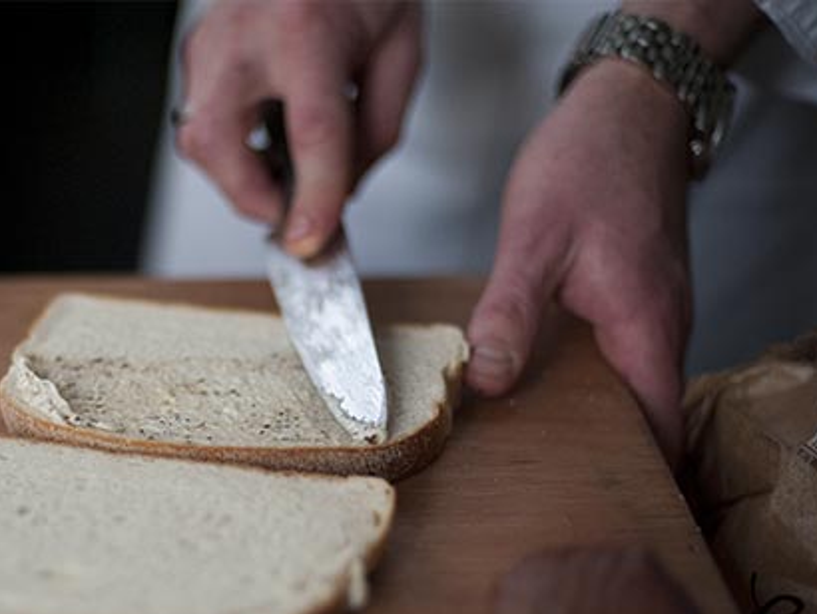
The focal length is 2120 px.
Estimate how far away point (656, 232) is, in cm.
69.2
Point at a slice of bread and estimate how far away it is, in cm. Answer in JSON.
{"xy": [104, 565], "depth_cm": 56.6}
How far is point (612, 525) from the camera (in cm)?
60.1
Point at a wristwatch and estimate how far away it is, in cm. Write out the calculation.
Position in the image: (664, 68)
Edges: (592, 20), (728, 122)
Size in pixels = sqrt((728 - 592)^2 + (122 - 20)^2) = 170 px
Physical size ≈ 5.7 cm
Distance from the camera = focal length * physical size / size in pixels = 2120 * 5.7 / 170 = 71.1 cm
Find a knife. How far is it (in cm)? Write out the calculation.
Position in the image: (325, 307)
Edges: (262, 108), (369, 439)
Size in pixels = sqrt((369 - 262)^2 + (439 - 108)^2) = 348 px
Physical size ≈ 11.1 cm
Distance from the camera = focal length * physical size / size in pixels = 2120 * 11.1 / 348 = 67.6 cm
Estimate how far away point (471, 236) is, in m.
0.87
